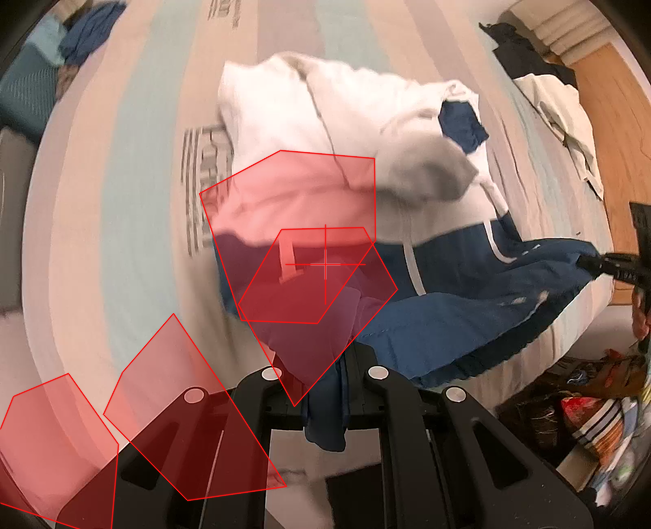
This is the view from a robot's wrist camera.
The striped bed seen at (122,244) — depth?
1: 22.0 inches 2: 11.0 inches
2: 11.0 inches
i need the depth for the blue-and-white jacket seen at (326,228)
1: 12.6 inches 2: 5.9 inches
1: 12.6 inches
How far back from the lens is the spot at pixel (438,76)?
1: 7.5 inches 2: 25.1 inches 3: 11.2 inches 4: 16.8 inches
4: 16.8 inches
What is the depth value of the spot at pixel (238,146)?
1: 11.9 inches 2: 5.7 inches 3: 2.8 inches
1: 11.9 inches
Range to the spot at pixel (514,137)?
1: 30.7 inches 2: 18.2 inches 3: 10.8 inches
2: 18.2 inches
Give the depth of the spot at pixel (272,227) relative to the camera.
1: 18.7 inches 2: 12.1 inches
2: 12.1 inches
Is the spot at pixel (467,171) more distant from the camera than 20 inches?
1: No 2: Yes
1: No
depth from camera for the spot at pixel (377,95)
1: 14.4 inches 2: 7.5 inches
1: 14.4 inches
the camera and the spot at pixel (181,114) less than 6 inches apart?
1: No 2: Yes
1: No
